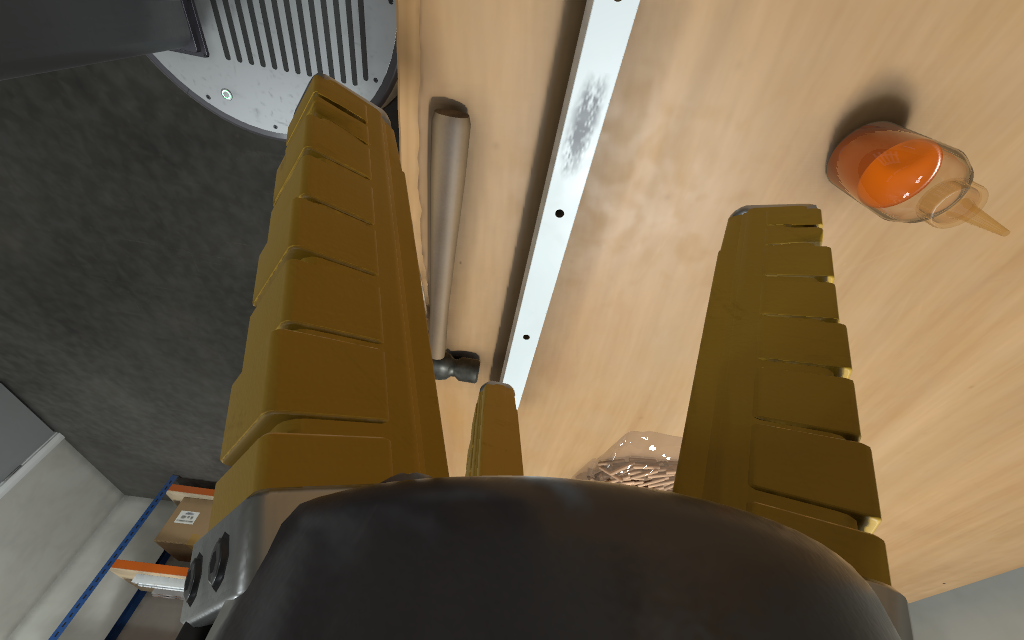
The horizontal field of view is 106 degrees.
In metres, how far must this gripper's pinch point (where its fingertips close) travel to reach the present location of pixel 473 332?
0.306

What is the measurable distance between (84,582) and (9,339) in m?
1.694

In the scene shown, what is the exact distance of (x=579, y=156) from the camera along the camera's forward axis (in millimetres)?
266

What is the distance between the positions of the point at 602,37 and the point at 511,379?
305 mm

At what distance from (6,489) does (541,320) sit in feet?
10.611

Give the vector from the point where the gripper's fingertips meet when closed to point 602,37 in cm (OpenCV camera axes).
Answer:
(4.3, -14.4, 8.8)

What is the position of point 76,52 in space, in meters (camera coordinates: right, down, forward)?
(-0.603, -0.370, 0.541)

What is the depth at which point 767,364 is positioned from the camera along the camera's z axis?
72 millimetres

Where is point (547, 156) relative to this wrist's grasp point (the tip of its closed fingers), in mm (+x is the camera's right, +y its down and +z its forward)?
(19, -111, 172)

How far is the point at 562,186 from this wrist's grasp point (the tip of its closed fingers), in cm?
16.8

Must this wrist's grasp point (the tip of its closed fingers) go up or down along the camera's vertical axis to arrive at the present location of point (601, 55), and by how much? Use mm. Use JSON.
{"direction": "up", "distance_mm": 137}

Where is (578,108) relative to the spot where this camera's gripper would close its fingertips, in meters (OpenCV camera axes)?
(0.034, -0.116, 0.112)

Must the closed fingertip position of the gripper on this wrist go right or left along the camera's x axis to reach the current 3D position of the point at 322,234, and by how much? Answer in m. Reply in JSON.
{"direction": "left", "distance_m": 0.038}

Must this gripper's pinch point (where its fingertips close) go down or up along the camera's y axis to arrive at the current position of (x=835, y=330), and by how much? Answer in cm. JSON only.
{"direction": "down", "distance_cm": 1.9}

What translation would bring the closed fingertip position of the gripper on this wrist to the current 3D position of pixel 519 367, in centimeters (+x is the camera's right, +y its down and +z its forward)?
(-0.1, 6.7, 27.4)

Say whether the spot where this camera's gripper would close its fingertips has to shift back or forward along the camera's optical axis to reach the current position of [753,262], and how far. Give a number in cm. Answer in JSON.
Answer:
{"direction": "back", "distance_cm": 4.1}

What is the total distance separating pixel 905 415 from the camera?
18.98 inches

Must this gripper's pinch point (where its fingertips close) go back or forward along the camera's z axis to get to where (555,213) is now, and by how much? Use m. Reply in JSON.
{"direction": "forward", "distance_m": 0.161}

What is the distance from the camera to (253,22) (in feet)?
2.334

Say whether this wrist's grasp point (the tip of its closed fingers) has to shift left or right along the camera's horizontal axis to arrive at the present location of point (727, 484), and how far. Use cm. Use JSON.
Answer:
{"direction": "right", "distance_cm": 2.4}
